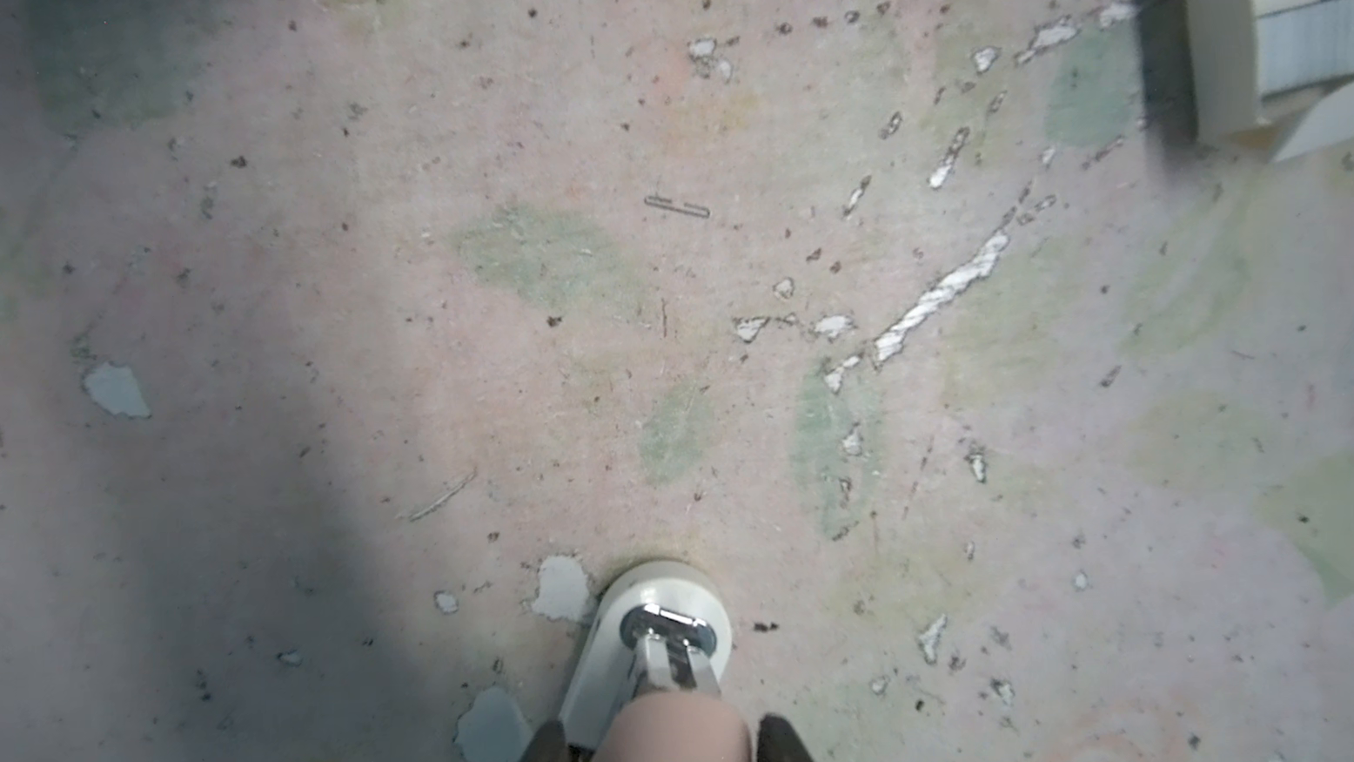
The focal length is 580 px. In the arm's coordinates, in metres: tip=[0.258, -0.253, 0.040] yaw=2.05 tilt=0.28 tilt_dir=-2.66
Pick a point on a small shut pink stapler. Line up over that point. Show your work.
Small shut pink stapler: pixel (666, 623)
Spot straight below the gripper: (654, 746)
Error right in the picture ≈ 0.003 m
Error up in the picture ≈ 0.004 m
Picture right, in the arm's axes = (cos(yaw), sin(yaw)) = (cos(2.05), sin(2.05)) = (-0.461, 0.887)
Picture up, in the arm's axes = (-sin(yaw), cos(yaw)) = (-0.887, -0.461)
Move = error right × picture right + error up × picture up = 0.003 × (-0.461, 0.887) + 0.004 × (-0.887, -0.461) = (-0.005, 0.001) m
Goal = tip + move = (0.258, -0.253) + (-0.005, 0.001) = (0.253, -0.252) m
Length of the move = √((-0.005)² + 0.001²) = 0.005 m
Lined up to begin with (within 0.02 m)? 0.005 < 0.02, so yes
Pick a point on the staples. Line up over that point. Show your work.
Staples: pixel (1316, 39)
Spot straight below the gripper: (654, 746)
Error right in the picture ≈ 0.117 m
Error up in the picture ≈ 0.108 m
Picture right, in the arm's axes = (cos(yaw), sin(yaw)) = (cos(2.05), sin(2.05)) = (-0.461, 0.887)
Picture up, in the arm's axes = (-sin(yaw), cos(yaw)) = (-0.887, -0.461)
Move = error right × picture right + error up × picture up = 0.117 × (-0.461, 0.887) + 0.108 × (-0.887, -0.461) = (-0.150, 0.054) m
Goal = tip + move = (0.258, -0.253) + (-0.150, 0.054) = (0.108, -0.199) m
Length of the move = √((-0.150)² + 0.054²) = 0.159 m
Lined up to begin with (within 0.02 m)? 0.159 ≥ 0.02, so no
